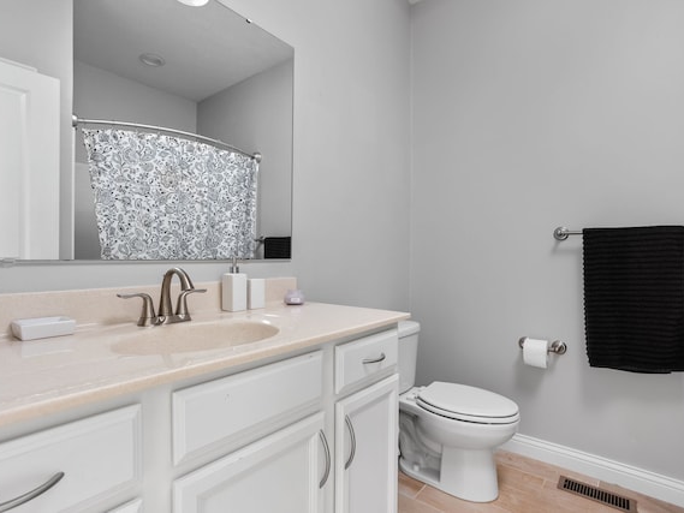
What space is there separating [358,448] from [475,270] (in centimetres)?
137

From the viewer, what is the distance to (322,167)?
1.78 m

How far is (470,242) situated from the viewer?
7.25 feet

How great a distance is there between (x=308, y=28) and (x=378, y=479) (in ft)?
6.05

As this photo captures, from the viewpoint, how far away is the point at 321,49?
1.78m

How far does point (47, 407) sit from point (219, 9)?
55.0 inches

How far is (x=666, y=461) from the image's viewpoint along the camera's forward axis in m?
1.72

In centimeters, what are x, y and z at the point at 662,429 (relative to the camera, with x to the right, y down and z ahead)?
(143, 77, 173)

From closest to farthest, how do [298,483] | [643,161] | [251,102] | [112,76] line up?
1. [298,483]
2. [112,76]
3. [251,102]
4. [643,161]

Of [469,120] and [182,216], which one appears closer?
[182,216]

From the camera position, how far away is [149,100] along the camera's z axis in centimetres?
120

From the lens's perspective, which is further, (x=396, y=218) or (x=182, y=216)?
(x=396, y=218)

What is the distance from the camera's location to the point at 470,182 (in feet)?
7.26

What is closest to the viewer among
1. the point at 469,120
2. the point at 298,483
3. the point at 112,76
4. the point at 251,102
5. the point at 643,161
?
the point at 298,483

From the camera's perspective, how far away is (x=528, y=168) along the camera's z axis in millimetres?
2032

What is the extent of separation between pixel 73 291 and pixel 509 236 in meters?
1.97

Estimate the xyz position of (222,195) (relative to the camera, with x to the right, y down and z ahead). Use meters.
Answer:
(-0.45, -0.23, 1.41)

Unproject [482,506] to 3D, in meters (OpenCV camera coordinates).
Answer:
(0.60, 1.07, 1.63)

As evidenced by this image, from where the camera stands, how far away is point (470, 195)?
2.22 m

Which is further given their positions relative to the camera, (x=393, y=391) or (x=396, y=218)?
(x=396, y=218)

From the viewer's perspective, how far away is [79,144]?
1.02 metres

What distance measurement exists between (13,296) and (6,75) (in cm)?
54

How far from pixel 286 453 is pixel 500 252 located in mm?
1663
